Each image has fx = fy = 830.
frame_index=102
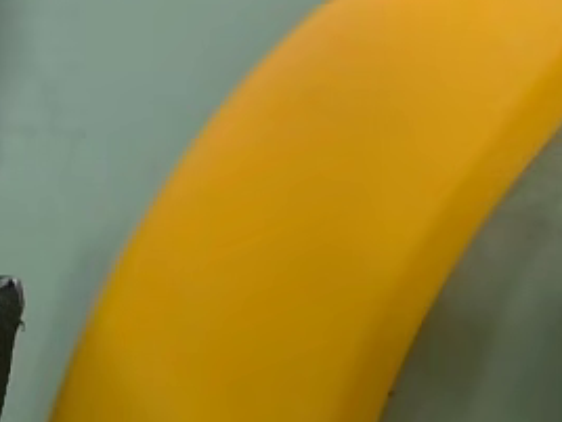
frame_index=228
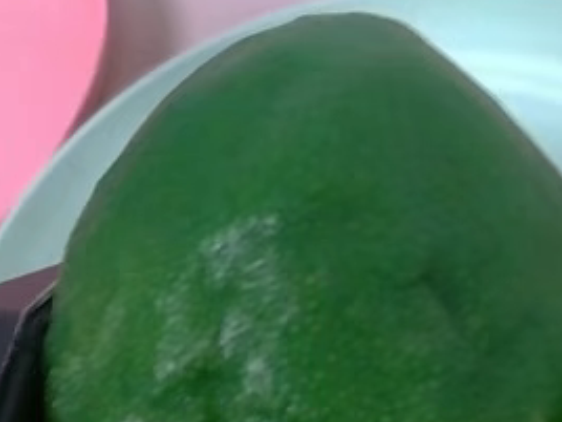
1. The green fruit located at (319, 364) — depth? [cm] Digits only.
6.3
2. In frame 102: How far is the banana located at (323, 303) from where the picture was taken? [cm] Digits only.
8.8
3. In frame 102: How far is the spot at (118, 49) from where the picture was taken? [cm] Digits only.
13.0
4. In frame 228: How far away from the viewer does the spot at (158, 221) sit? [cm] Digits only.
6.9
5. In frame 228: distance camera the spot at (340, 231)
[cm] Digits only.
6.6
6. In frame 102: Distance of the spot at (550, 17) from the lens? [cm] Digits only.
10.2
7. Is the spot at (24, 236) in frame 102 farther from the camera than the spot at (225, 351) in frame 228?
Yes
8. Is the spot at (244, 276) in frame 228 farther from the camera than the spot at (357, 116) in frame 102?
No
